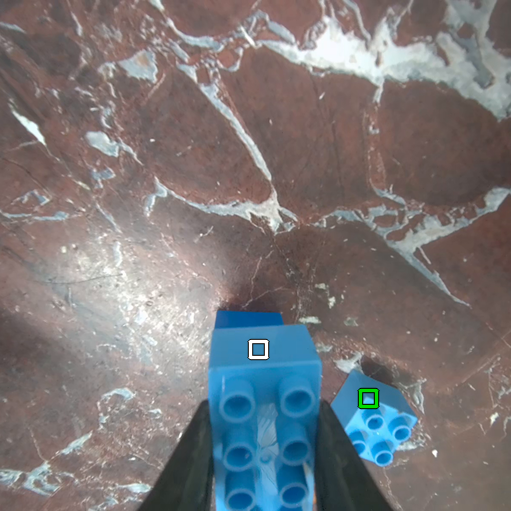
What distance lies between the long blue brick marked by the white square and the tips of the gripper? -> 2.6 cm
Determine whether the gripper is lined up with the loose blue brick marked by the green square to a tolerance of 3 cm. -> no
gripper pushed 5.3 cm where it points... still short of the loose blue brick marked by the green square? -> no
